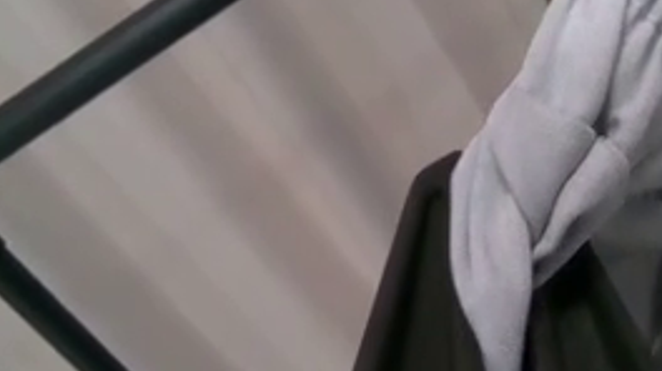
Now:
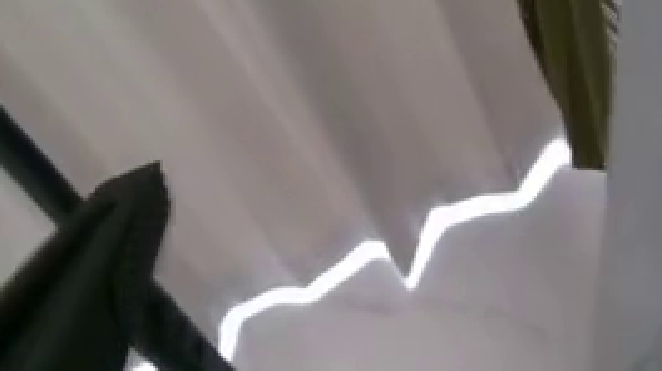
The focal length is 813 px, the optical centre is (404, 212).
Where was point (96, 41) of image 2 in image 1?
[266, 306]
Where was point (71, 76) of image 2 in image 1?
[247, 337]
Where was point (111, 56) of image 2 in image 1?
[279, 317]
